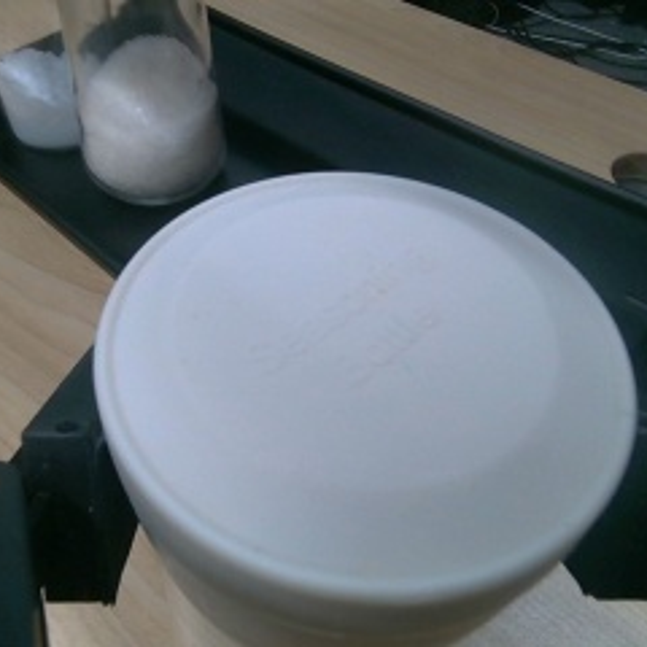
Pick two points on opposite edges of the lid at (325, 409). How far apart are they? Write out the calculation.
True span ≈ 6.0 cm
Edges: (101, 409), (634, 409)
Span in the image = 634 − 101 = 533 px
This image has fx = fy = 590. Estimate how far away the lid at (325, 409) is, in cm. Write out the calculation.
Distance from the camera = focal length × true span / span in the image = 590 × 6.0 / 533 = 6.6 cm
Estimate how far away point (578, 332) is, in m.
0.072
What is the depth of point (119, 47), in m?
0.212
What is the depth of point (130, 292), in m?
0.076
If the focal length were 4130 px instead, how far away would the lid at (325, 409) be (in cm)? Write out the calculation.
Distance from the camera = focal length × true span / span in the image = 4130 × 6.0 / 533 = 46.5 cm
